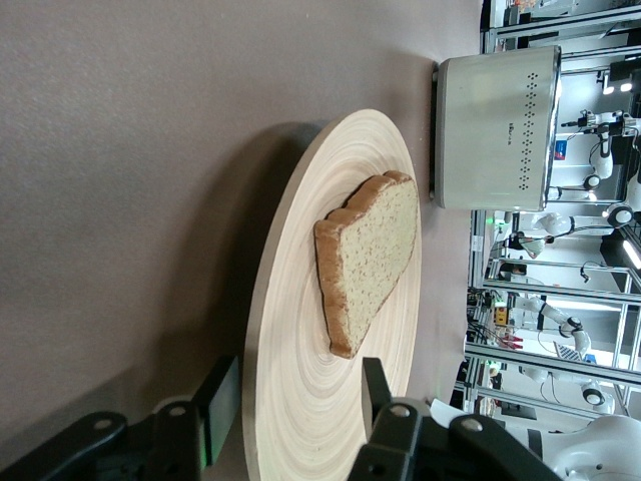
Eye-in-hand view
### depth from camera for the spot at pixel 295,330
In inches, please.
Depth: 9.6 in.

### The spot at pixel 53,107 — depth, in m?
Roughly 0.124 m.

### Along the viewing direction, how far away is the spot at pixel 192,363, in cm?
That's 18.9 cm.

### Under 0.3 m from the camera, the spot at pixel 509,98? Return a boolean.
False

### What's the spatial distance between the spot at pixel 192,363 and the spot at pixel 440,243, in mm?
Roughly 681 mm in a straight line.

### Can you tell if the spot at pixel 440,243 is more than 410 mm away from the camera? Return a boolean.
True

